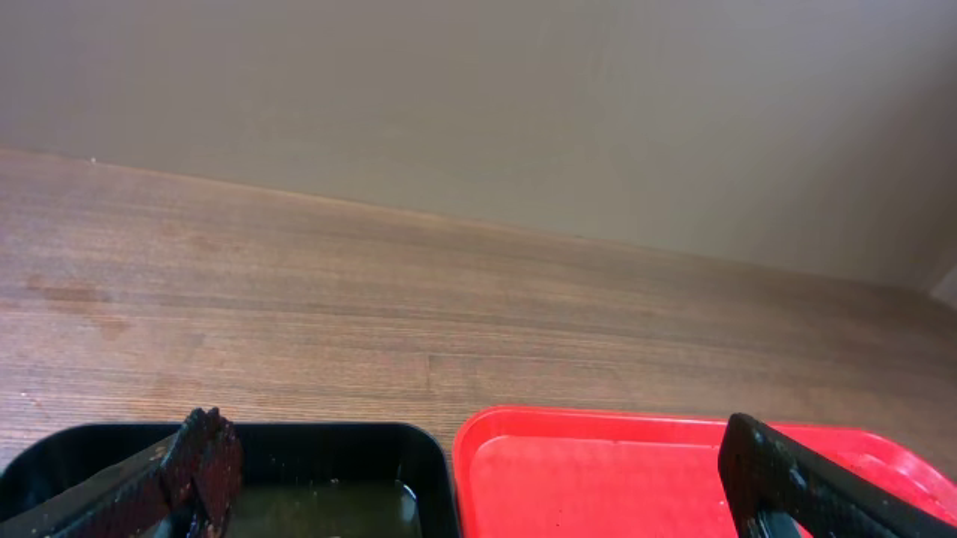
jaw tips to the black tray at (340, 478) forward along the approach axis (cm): 11.8
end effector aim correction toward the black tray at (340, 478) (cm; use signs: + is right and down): (-7.6, +14.9)
